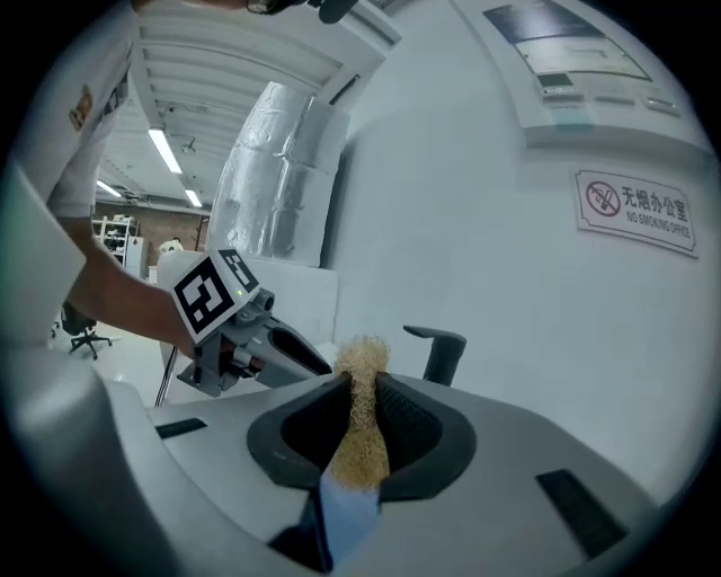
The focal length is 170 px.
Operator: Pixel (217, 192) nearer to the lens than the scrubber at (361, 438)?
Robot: No.
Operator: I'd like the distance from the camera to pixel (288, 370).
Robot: Approximately 14.8 centimeters.
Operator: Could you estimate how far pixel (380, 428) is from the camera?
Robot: Depth: 9.5 centimeters.
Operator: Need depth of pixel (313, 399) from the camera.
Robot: About 7.1 centimeters from the camera.
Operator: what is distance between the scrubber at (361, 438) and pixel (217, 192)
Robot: It's about 61.0 centimeters.
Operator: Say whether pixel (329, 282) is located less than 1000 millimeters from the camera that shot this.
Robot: Yes.
